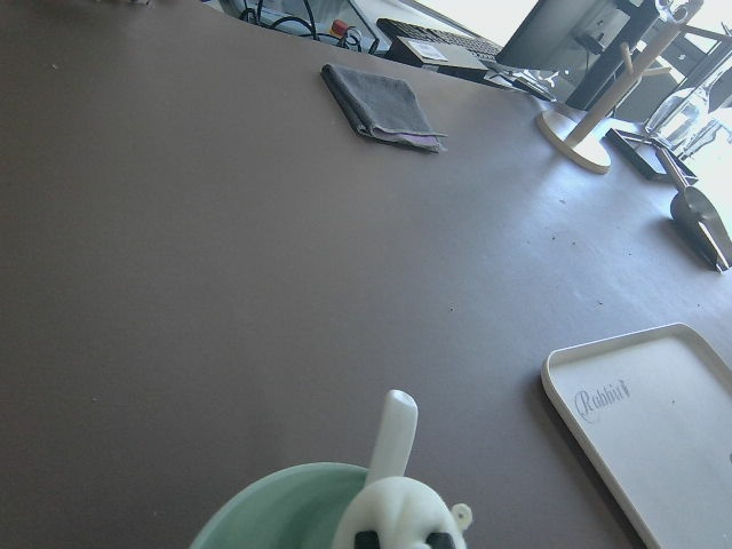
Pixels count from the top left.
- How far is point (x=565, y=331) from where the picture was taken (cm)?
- ~49.8 cm
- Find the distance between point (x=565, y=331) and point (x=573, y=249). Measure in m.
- ~0.162 m
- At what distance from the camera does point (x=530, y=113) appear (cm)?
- ~89.8 cm
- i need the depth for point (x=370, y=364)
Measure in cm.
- ~35.5 cm
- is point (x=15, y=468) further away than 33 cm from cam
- no
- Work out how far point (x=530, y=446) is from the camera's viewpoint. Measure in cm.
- ~37.5 cm
